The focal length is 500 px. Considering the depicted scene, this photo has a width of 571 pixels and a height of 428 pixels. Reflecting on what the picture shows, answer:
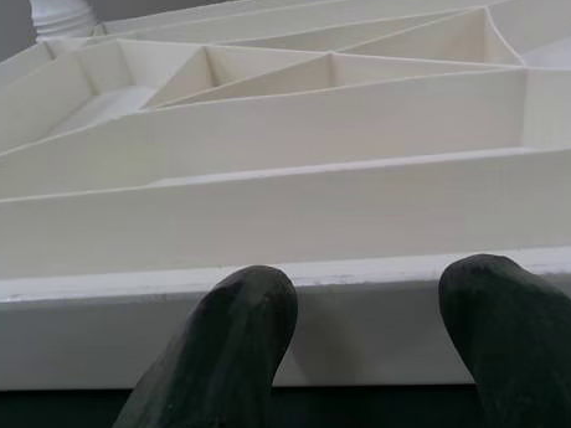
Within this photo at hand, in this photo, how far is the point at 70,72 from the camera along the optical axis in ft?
1.022

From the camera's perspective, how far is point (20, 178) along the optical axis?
0.175 meters

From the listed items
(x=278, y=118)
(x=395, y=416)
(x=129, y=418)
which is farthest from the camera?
(x=278, y=118)

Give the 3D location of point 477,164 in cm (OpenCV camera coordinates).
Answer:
(4.2, -1.1, 10.6)

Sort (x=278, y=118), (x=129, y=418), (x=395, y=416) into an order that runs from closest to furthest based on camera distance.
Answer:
(x=129, y=418) < (x=395, y=416) < (x=278, y=118)

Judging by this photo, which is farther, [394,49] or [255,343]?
[394,49]

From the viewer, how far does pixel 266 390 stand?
0.078m

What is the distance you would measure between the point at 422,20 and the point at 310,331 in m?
0.168

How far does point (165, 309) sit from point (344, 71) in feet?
0.425

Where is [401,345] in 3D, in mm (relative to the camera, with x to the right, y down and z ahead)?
(25, 28, 106)

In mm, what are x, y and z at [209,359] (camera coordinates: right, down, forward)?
(-10, 19, 66)

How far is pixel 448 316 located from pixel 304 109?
0.100 metres

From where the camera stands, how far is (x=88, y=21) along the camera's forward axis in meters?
0.368

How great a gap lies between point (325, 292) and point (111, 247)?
0.187ft

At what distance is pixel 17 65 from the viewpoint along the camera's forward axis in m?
0.301

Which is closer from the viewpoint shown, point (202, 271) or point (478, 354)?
point (478, 354)

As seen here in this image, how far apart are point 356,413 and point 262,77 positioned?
0.444ft

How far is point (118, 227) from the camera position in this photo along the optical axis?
0.126 m

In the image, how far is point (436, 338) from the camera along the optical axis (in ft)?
0.335

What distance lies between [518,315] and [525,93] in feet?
0.354

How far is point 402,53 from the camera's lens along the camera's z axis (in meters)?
0.212

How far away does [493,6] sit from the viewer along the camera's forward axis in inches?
8.75

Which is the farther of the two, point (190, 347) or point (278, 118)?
point (278, 118)
